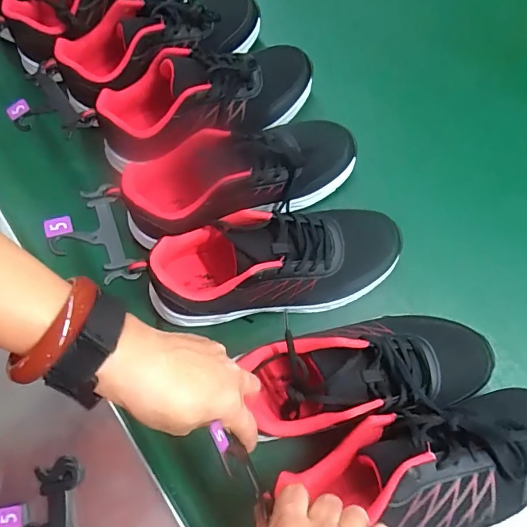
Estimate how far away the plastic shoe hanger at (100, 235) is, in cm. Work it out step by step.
Edge pixels: (80, 191), (109, 284)
Physical size across the line of sight ≈ 8.9 cm
Size in the image = √((109 - 80)² + (284 - 191)²) = 97 px
Focal length ≈ 450 px
Depth = focal length × physical size / size in the image = 450 × 8.9 / 97 = 41.3 cm
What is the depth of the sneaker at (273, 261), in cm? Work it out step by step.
Edge pixels: (148, 276), (402, 244)
Physical size across the line of sight ≈ 25.0 cm
Size in the image = √((402 - 148)² + (276 - 244)²) = 256 px
Depth = focal length × physical size / size in the image = 450 × 25.0 / 256 = 43.9 cm
